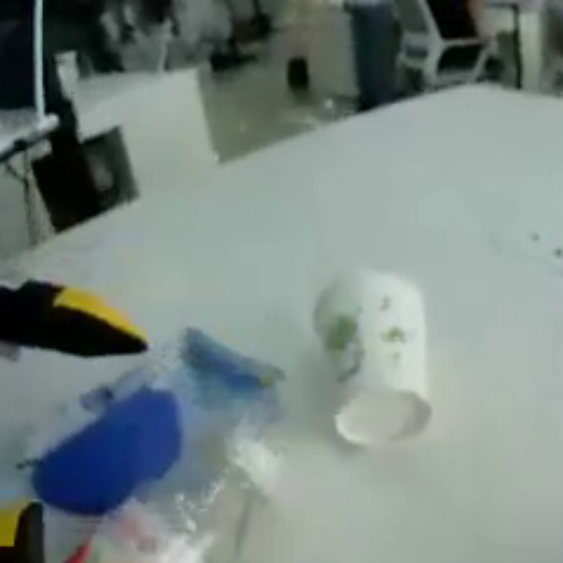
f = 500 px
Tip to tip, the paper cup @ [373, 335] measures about 10 centimetres.
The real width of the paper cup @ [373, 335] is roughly 5 centimetres.
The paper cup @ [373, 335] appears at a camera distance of 27 centimetres.
